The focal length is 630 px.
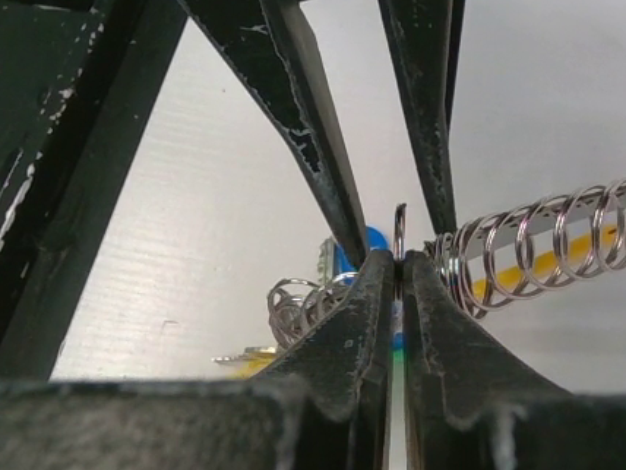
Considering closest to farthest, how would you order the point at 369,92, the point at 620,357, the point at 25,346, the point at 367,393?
the point at 367,393
the point at 620,357
the point at 25,346
the point at 369,92

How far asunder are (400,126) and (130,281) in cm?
14.3

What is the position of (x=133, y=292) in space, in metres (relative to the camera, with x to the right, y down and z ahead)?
(-0.075, 0.024, 0.283)

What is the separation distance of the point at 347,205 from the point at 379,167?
152 millimetres

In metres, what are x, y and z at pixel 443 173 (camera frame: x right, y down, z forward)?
(0.031, -0.014, 0.144)

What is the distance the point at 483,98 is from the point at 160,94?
6.43 inches

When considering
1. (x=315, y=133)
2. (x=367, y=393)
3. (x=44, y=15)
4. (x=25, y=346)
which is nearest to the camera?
(x=367, y=393)

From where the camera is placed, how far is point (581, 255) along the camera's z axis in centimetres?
14.2

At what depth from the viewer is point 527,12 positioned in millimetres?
335

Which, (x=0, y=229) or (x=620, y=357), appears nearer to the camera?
(x=620, y=357)

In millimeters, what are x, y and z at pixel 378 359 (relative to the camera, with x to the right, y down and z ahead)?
(9, 17, 89)

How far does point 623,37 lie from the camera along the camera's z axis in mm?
324

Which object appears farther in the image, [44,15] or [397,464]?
[44,15]

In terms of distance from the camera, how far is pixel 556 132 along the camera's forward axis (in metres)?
0.302

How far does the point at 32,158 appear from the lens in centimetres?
31.1

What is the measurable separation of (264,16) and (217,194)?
0.584 ft

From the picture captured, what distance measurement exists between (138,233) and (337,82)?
12.1 cm

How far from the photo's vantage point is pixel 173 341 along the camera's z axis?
27.3cm

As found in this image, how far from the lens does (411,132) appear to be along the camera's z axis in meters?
0.140

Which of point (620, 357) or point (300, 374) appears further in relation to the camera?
point (620, 357)

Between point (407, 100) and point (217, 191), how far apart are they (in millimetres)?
178

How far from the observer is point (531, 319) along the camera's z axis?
10.44 inches

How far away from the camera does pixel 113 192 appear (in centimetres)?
31.6
